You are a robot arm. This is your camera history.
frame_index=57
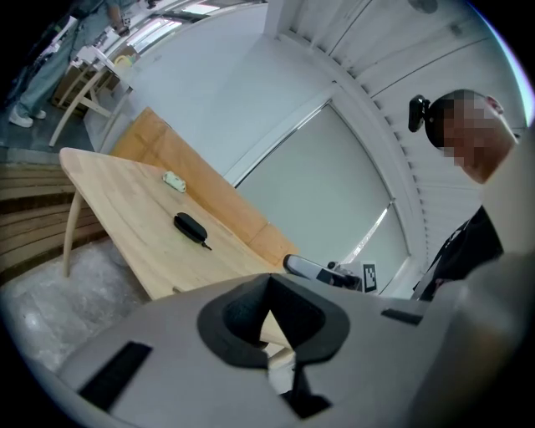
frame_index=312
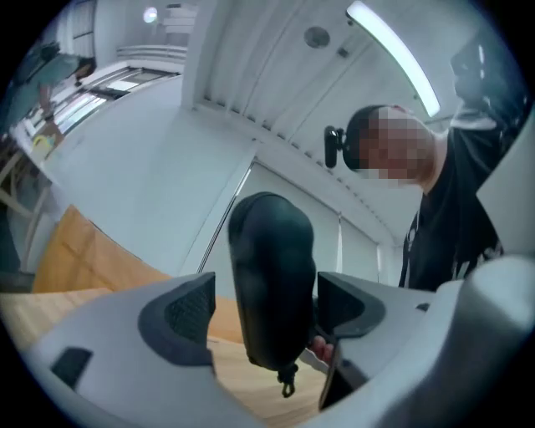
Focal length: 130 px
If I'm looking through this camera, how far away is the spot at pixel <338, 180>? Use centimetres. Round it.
Close to 197 cm.
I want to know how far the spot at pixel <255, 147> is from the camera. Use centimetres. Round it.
Approximately 147 cm.
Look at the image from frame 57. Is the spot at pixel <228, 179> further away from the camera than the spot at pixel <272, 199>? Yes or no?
No.
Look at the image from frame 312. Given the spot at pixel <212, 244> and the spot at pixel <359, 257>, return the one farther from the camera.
The spot at pixel <359, 257>, I'd say.
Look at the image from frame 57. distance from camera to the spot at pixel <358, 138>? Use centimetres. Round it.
Maybe 129 cm.
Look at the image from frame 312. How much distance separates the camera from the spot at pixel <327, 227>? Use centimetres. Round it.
About 178 cm from the camera.
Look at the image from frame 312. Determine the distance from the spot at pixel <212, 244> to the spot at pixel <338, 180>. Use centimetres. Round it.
Around 211 cm, point to point.
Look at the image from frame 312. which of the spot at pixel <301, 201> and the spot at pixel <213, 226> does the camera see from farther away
Probably the spot at pixel <301, 201>.
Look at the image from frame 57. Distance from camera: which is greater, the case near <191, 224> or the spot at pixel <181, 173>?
I'd go with the spot at pixel <181, 173>.
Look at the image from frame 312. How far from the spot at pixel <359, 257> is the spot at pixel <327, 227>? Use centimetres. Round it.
Just about 103 cm.
